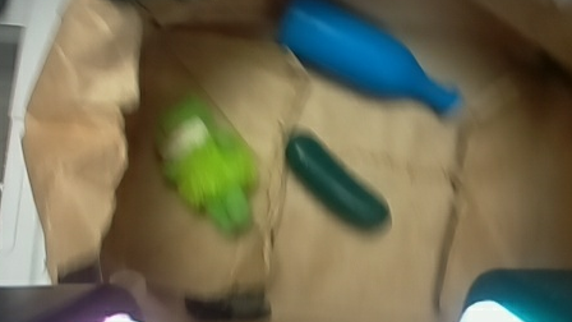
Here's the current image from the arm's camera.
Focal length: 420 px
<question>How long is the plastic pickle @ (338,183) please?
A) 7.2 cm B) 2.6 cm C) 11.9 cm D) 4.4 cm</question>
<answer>A</answer>
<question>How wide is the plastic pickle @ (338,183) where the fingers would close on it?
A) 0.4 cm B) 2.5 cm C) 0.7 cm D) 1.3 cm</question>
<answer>B</answer>
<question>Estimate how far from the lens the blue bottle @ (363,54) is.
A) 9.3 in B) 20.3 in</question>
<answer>A</answer>
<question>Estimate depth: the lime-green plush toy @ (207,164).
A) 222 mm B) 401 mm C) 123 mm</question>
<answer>A</answer>
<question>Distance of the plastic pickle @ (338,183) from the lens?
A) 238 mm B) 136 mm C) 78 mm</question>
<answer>A</answer>
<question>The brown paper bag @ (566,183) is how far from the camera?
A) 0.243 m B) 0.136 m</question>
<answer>A</answer>
